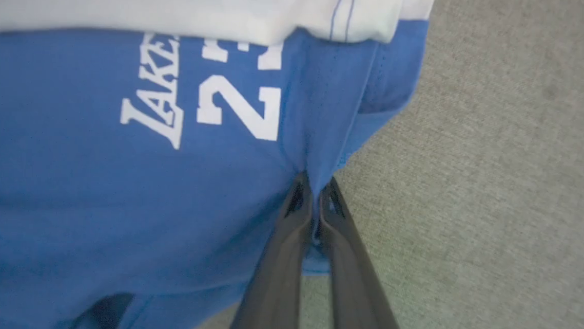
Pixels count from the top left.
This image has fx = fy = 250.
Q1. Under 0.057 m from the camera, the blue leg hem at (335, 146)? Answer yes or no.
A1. no

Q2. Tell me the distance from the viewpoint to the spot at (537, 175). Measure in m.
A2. Estimated at 0.099 m.

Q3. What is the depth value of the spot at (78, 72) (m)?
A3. Maybe 0.095 m.

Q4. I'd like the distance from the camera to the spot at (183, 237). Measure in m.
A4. 0.096 m or so.

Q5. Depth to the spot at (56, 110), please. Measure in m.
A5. Estimated at 0.096 m.

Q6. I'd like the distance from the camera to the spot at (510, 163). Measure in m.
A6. Maybe 0.099 m.

